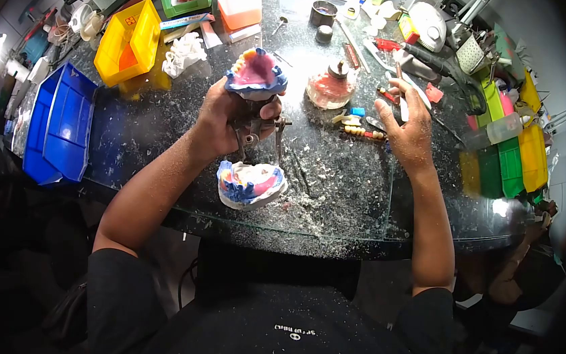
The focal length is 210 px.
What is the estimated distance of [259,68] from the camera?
8.17 inches

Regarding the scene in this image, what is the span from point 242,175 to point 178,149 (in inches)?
3.62

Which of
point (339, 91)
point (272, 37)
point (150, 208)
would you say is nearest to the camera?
point (150, 208)

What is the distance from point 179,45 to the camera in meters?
0.285

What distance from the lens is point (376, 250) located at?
0.293 m

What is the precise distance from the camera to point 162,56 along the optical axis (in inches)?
11.92

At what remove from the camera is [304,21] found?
13.15 inches

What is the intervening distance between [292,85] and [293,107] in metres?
0.042

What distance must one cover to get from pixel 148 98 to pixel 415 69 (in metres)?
0.539

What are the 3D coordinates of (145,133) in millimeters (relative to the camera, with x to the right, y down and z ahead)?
(-227, -71, 283)

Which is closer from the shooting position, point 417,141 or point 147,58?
point 417,141

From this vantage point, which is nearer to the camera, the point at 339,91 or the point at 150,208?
the point at 150,208

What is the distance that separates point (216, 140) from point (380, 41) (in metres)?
0.383

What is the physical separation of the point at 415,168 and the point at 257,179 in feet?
0.703

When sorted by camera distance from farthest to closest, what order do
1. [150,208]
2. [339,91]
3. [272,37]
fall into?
1. [272,37]
2. [339,91]
3. [150,208]

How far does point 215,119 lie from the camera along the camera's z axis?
0.704ft

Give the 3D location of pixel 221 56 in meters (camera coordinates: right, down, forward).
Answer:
(-0.108, -0.213, 0.310)

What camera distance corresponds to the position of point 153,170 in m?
0.220

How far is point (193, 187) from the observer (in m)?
0.280

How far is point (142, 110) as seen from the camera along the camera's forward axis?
287mm

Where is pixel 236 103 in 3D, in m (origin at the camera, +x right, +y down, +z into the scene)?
(-0.055, -0.088, 0.232)

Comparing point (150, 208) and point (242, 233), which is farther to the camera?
point (242, 233)

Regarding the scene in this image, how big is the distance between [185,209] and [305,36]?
0.372 meters
